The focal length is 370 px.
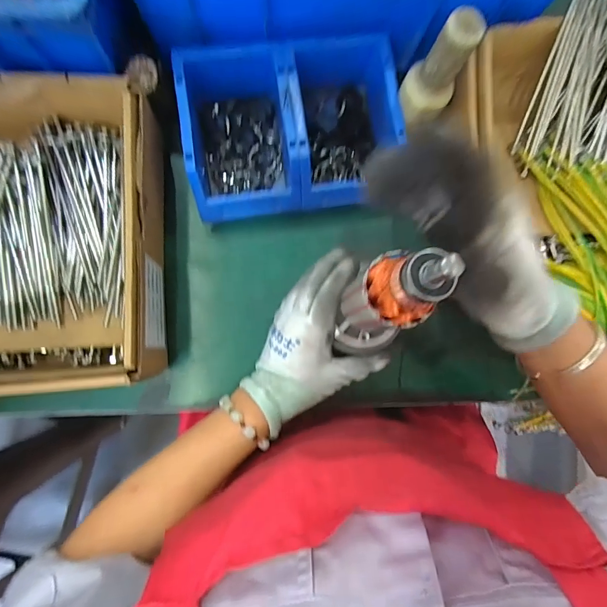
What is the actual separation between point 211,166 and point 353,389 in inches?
12.09

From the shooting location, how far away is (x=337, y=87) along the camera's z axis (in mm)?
429

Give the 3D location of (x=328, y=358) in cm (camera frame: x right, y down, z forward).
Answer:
(2.3, 4.9, 33.6)

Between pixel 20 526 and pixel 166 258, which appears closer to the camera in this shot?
pixel 166 258

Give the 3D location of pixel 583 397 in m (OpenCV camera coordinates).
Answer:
(0.200, 0.067, 0.268)

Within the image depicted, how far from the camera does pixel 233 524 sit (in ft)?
0.68

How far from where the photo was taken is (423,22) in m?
0.37

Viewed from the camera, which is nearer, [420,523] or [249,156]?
[420,523]

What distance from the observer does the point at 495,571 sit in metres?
0.20

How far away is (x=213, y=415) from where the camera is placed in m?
0.35

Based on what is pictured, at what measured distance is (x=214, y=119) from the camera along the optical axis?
420mm

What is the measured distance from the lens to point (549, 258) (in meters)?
0.37

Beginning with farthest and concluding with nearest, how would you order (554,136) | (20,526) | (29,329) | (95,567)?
(20,526) → (554,136) → (29,329) → (95,567)

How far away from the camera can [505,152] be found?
414mm

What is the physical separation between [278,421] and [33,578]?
0.20 metres

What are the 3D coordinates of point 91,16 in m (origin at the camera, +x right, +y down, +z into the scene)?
(-0.167, -0.226, 0.295)

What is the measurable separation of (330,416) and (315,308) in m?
0.14

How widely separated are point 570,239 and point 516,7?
0.23 meters

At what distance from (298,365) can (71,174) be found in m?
0.28

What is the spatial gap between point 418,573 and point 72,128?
0.45 m

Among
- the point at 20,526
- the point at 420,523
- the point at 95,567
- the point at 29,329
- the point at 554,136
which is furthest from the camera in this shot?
the point at 20,526

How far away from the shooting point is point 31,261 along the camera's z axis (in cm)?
34.8

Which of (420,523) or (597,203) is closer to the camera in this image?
(420,523)
